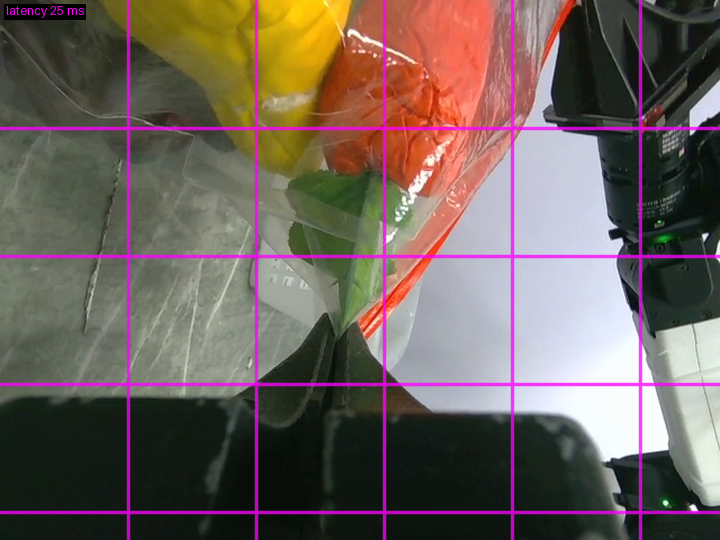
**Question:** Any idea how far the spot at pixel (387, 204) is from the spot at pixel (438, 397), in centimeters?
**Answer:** 72.9 centimetres

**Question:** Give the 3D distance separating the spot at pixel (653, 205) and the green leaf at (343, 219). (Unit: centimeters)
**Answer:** 31.0 centimetres

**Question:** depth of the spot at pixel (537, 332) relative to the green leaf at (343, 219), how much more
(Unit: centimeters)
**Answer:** 64.4 centimetres

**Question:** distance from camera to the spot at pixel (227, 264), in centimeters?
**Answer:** 28.8 centimetres

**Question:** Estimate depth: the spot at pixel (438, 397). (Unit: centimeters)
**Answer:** 79.4 centimetres

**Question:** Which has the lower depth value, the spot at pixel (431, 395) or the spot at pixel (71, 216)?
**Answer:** the spot at pixel (71, 216)

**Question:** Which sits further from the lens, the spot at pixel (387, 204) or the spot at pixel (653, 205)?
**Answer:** the spot at pixel (653, 205)

